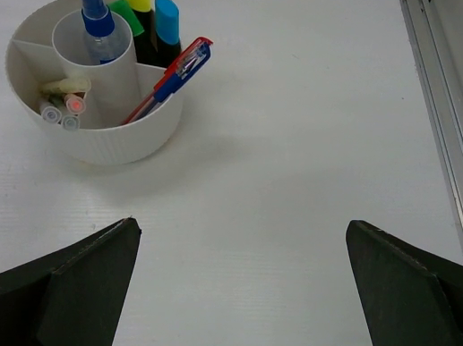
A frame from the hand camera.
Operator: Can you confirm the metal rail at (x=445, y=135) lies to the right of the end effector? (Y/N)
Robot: Y
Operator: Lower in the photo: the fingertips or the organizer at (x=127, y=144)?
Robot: the fingertips
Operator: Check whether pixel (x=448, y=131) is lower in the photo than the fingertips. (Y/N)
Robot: N
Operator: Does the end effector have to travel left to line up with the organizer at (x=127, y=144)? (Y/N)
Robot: Y
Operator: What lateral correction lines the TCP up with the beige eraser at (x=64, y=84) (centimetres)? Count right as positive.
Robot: -14.2
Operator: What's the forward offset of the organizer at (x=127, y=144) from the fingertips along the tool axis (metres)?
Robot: 0.144
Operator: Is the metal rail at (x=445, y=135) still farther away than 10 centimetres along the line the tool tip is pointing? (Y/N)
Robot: Y
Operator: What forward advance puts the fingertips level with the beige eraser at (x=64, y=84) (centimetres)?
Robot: 15.8
